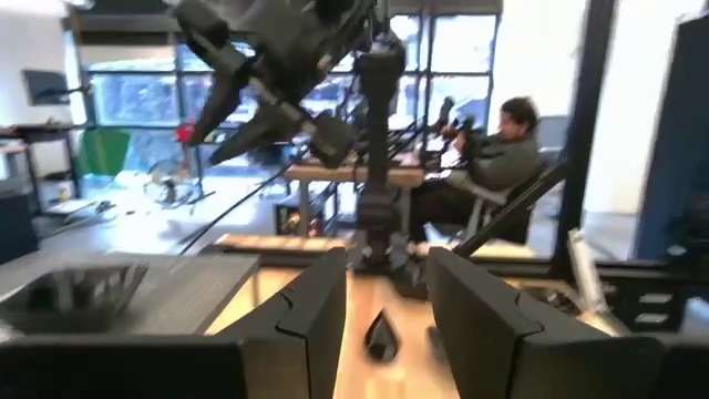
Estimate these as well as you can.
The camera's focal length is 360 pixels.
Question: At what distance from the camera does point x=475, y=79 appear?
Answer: Its depth is about 407.2 cm.

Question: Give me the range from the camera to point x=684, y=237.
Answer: Depth: 68.0 cm.

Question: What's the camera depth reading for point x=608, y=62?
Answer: Close to 58.7 cm.

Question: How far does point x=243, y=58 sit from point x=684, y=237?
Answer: My estimate is 83.7 cm.

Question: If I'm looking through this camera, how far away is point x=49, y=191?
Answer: The depth is 353.4 cm.

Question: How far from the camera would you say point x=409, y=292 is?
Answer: Roughly 62.1 cm from the viewpoint.

